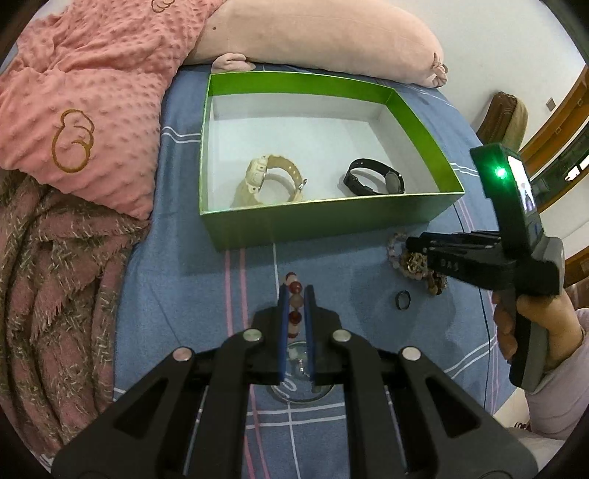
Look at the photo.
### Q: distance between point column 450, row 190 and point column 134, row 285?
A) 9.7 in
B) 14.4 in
B

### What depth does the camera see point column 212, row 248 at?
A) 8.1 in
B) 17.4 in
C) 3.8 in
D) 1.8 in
A

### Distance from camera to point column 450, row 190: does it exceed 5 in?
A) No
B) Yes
B

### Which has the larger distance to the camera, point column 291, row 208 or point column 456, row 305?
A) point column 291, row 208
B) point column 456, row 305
B

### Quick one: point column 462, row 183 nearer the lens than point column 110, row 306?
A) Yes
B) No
B

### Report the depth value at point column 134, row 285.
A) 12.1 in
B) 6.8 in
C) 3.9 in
B

